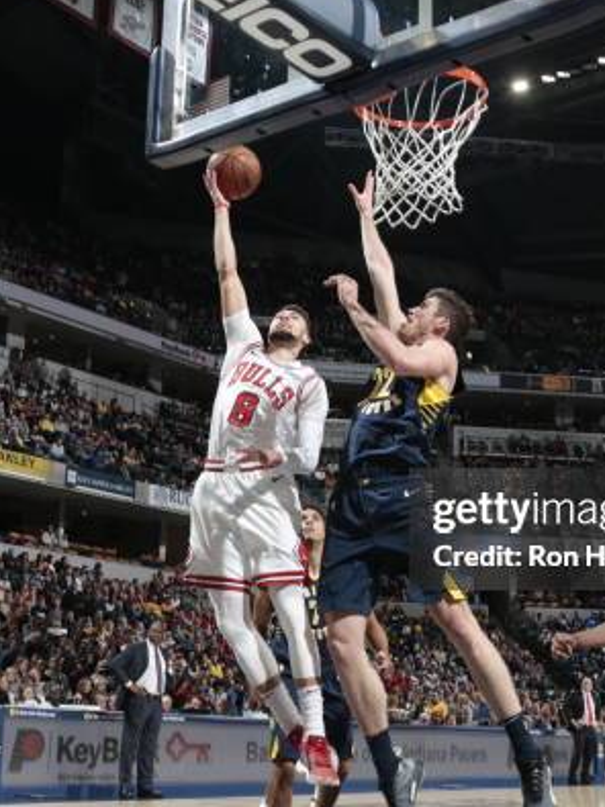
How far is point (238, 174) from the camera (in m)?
6.070
